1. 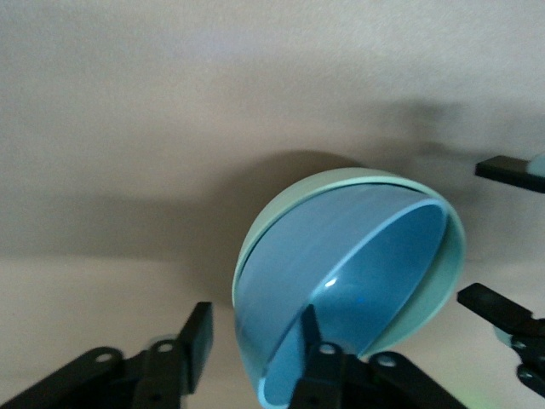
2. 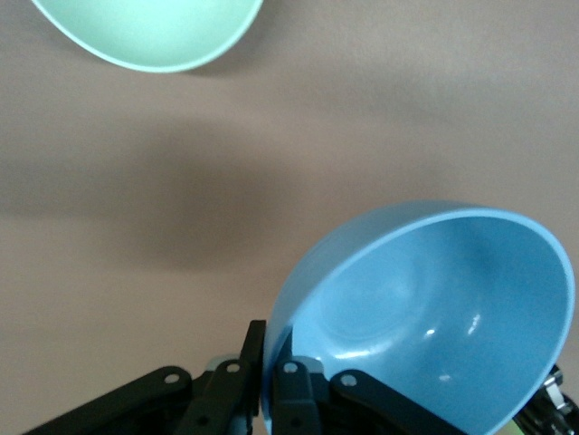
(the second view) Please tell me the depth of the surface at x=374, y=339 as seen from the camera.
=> 0.206 meters
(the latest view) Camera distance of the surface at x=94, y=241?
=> 0.302 meters
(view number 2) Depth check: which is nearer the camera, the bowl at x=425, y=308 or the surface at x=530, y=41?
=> The bowl at x=425, y=308
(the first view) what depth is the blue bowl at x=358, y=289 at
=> 0.233 meters
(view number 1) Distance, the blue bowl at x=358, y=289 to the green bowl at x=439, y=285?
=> 0.053 meters
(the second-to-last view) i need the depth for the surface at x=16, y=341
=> 0.238 meters
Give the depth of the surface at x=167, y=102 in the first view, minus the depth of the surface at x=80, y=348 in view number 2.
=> -0.174 meters
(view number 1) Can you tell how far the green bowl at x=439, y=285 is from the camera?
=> 0.206 meters
